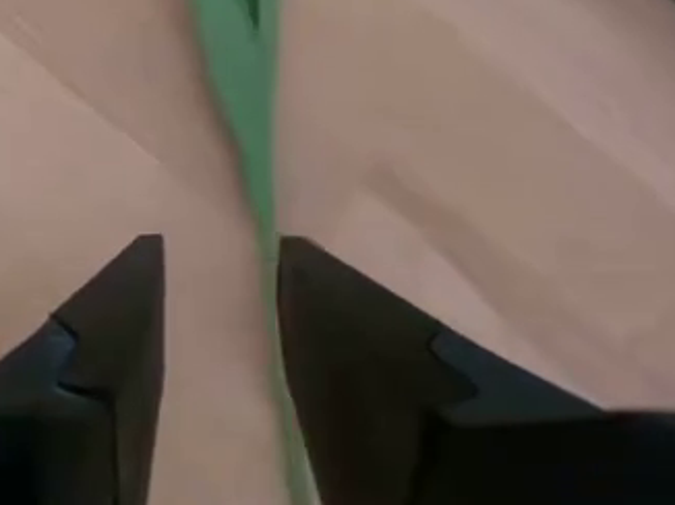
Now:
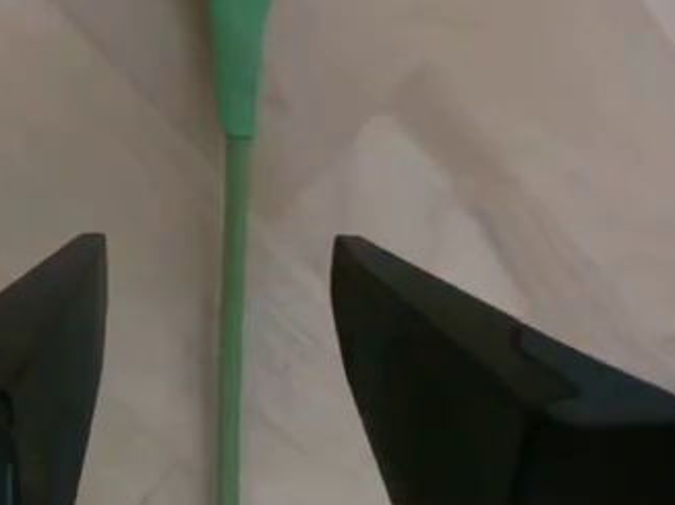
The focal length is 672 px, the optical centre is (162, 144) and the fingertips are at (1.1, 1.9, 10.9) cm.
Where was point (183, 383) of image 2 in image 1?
[257, 394]
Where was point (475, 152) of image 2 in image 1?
[433, 209]
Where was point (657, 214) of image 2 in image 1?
[590, 244]
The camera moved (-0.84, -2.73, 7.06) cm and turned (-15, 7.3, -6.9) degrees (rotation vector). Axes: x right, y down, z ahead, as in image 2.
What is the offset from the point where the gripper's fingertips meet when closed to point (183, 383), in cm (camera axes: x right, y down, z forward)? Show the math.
In image 1: (257, 394)
Lens distortion: small
Corrected for the turn = (257, 394) rotated by (15, -7.3, 6.9) degrees = (149, 211)
Parallax in y = 211 - 383 = -172 px
Pixels from centre = 211 - 144 = 67 px
Depth = (focal length * move down - pixels from centre * move ahead) / parallax = (672 * (-2.73) - 67 * 7.06) / (-172) = (-1834.56 - 473.02) / (-172) = -2307.58 / (-172) = 13.4 cm
Right of the camera = (x - centre x) * depth / focal length = (183 - 162) * 13.4 / 672 = 0.4 cm
Down from the camera = (y - centre y) * depth / focal length = (383 - 144) * 13.4 / 672 = 4.8 cm
Offset = (right, down, depth) - fingertips = (0.4, 4.8, 13.4) - (1.1, 1.9, 10.9) = (-0.7, 2.9, 2.5) cm
Is that point where the fingertips would close? no
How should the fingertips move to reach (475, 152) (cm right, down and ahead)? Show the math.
In image 1: (433, 209)
Lens distortion: small
Corrected for the turn = (433, 209) rotated by (15, -7.3, 6.9) degrees = (339, 59)
Parallax in x = 339 - 475 = -136 px
Pixels from centre = 339 - 162 = 177 px
Depth = (focal length * move right - pixels from centre * move ahead) / parallax = (672 * (-0.84) - 177 * 7.06) / (-136) = (-564.48 - 1249.62) / (-136) = -1814.1 / (-136) = 13.3 cm
Right of the camera = (x - centre x) * depth / focal length = (475 - 162) * 13.3 / 672 = 6.2 cm
Down from the camera = (y - centre y) * depth / focal length = (152 - 144) * 13.3 / 672 = 0.2 cm
Offset = (right, down, depth) - fingertips = (6.2, 0.2, 13.3) - (1.1, 1.9, 10.9) = (5.1, -1.7, 2.4) cm
Is that point where the fingertips would close? no
